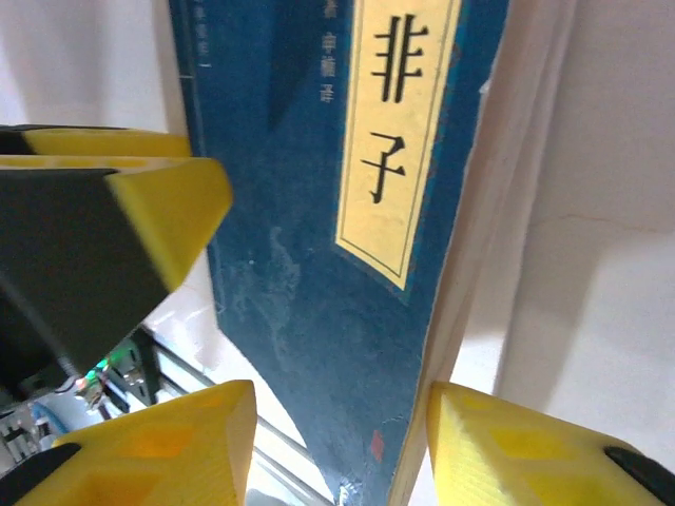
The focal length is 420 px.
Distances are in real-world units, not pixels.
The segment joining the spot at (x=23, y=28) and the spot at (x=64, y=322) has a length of 9 in.
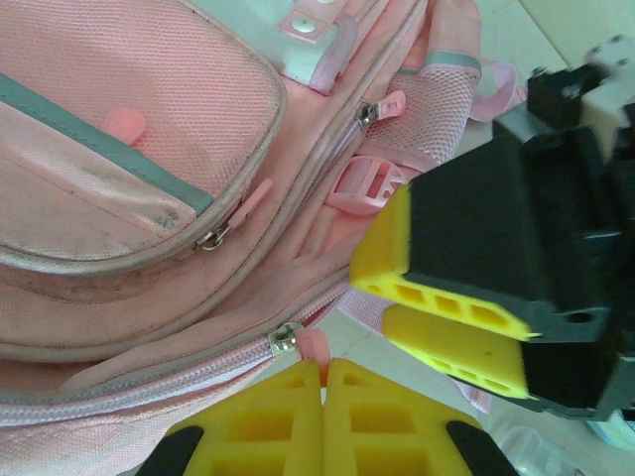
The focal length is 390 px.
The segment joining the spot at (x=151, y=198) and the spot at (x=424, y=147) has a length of 5 in.
